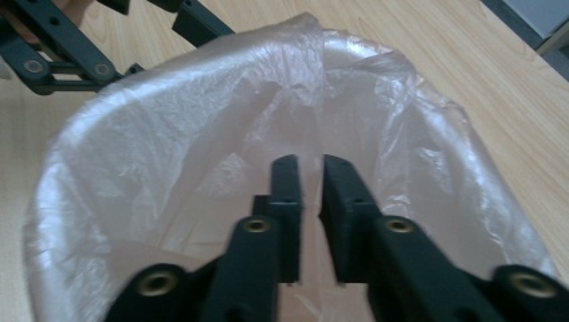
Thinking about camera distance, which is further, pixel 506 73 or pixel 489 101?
pixel 506 73

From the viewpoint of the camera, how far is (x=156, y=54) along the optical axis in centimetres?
30.6

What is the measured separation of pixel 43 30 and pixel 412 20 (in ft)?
1.233

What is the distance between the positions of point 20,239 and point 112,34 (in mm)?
218

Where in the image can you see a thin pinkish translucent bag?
(203, 128)

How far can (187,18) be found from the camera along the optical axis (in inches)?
6.43

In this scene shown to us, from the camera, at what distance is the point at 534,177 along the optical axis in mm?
279

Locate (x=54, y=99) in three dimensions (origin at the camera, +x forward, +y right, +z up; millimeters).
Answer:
(271, -215, 58)

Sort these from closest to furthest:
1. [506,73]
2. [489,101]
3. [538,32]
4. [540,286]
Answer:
[540,286] < [489,101] < [506,73] < [538,32]

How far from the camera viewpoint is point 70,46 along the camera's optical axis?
0.441 feet

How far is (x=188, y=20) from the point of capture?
16.4 cm

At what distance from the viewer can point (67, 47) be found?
0.439 feet

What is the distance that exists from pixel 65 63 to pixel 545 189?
1.267ft

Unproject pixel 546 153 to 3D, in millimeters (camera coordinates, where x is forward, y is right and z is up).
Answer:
(293, 268, 8)

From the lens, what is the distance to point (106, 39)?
1.011ft

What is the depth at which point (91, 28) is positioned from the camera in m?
0.313

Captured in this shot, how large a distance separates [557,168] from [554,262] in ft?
0.324
